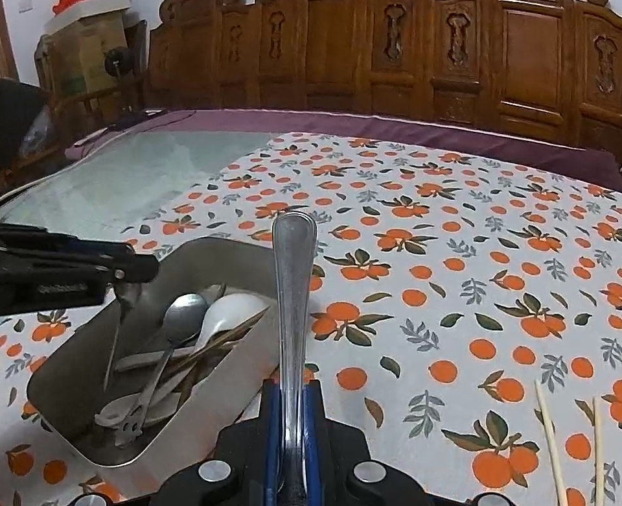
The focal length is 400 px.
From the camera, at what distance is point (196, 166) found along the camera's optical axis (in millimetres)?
687

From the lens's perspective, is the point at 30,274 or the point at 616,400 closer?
the point at 30,274

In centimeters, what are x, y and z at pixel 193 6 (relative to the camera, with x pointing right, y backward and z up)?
(-53.1, -157.5, 118.6)

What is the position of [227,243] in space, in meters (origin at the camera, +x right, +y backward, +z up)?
(-0.073, -0.342, 0.009)

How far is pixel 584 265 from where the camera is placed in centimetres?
35.7

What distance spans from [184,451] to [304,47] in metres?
1.49

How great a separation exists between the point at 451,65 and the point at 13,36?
2.21 m

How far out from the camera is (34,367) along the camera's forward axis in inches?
11.63

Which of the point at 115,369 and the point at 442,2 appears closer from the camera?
the point at 115,369

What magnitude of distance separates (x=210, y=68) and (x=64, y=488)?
5.818 feet

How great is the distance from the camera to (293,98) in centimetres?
147.2

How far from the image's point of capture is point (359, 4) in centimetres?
122.5

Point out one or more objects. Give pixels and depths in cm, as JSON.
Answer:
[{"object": "fork", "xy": [293, 325], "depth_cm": 13.8}]

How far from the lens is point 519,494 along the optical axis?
0.591 ft

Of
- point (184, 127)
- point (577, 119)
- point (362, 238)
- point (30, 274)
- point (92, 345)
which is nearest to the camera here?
point (30, 274)

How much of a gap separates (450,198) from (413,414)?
12.96 inches

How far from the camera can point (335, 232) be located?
0.44 meters

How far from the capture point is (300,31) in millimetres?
1371
